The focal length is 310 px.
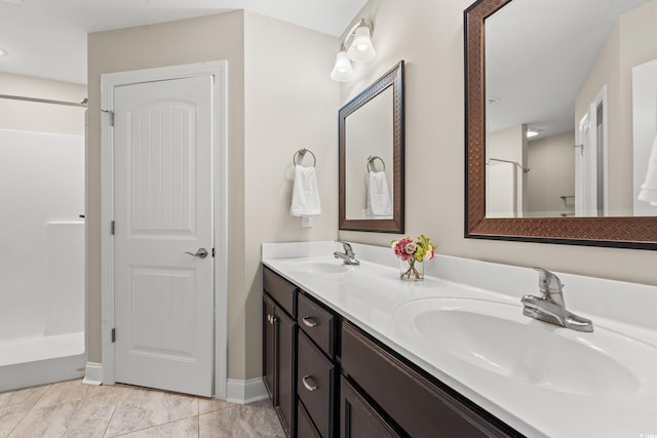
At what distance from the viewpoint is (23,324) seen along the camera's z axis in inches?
101

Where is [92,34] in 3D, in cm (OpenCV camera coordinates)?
(-157, -123, 208)

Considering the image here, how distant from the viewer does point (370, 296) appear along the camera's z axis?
104 centimetres

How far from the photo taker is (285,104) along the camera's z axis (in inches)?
80.9

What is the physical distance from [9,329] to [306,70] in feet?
10.2

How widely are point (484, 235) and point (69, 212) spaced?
328 cm

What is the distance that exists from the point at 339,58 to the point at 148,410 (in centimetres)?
234

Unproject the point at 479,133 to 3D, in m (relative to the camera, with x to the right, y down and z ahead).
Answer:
(0.55, -0.31, 1.14)

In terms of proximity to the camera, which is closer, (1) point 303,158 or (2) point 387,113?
(2) point 387,113

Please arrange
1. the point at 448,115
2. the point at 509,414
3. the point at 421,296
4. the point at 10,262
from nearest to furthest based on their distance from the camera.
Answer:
the point at 509,414 → the point at 421,296 → the point at 448,115 → the point at 10,262

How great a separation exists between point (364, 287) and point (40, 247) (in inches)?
117

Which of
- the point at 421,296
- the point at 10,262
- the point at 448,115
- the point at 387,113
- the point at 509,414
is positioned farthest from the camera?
the point at 10,262

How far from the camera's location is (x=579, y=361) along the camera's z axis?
0.66 m

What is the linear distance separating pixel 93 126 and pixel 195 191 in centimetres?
86

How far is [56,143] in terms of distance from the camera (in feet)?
8.87

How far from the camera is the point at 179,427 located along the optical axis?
1646 mm

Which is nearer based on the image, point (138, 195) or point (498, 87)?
point (498, 87)

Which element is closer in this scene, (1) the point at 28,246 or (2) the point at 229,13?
(2) the point at 229,13

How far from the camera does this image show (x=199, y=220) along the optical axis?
1936mm

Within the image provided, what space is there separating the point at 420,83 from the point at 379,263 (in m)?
0.92

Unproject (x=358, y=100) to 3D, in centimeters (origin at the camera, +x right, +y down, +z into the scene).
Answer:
(19, -73, 192)

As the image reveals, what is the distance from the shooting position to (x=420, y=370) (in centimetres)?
62

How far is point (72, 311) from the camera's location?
2.71m
